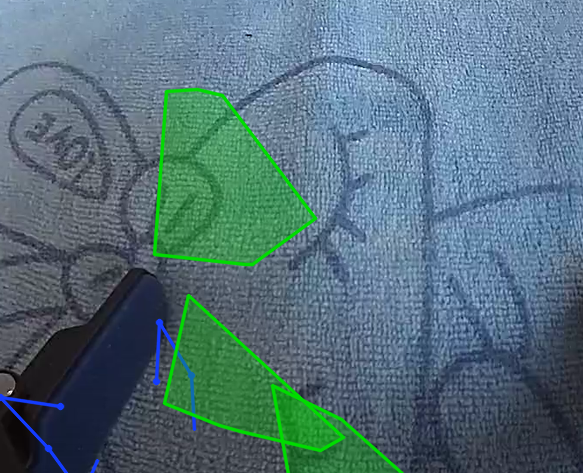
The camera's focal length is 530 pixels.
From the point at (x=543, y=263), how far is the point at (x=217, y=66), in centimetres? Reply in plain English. The real-world distance between the point at (x=543, y=263) and the point at (x=217, y=66) is approximately 10.2 cm.
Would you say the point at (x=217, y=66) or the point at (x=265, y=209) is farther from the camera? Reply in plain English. Depth comparison of the point at (x=217, y=66) and the point at (x=265, y=209): the farther is the point at (x=217, y=66).
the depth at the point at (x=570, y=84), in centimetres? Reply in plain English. The distance from the camera to the point at (x=570, y=84) is 12.6 cm.
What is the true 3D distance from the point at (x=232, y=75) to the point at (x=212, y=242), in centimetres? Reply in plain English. A straight line from the point at (x=232, y=75) to the point at (x=212, y=242) would be 5.1 cm long.
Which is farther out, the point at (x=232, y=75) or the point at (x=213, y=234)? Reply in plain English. Comparing the point at (x=232, y=75) with the point at (x=213, y=234), the object at greater depth is the point at (x=232, y=75).
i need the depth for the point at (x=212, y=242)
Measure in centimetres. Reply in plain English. By my estimate, the point at (x=212, y=242) is 12.3 cm from the camera.
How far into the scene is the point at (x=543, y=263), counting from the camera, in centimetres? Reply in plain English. Along the camera's viewing axis, the point at (x=543, y=263) is 10.9 cm out.
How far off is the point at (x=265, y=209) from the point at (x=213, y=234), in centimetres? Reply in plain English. From the point at (x=213, y=234) to the point at (x=265, y=209) it is 1.4 cm.
